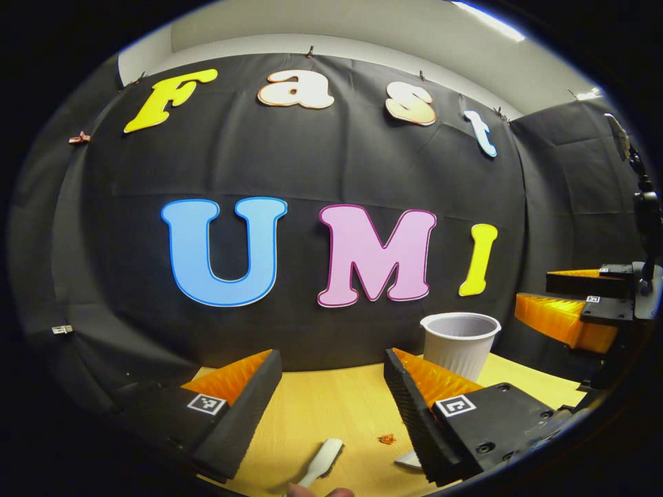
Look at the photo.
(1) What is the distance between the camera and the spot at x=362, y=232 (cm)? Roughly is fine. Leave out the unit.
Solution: 59
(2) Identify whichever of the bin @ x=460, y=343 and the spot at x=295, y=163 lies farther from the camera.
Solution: spot at x=295, y=163
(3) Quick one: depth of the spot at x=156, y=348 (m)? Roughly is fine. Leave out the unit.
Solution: 0.48
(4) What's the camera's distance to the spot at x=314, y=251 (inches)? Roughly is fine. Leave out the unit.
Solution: 23
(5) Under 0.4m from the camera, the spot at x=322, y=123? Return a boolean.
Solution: false
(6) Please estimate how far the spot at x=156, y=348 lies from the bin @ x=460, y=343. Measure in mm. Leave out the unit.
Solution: 897
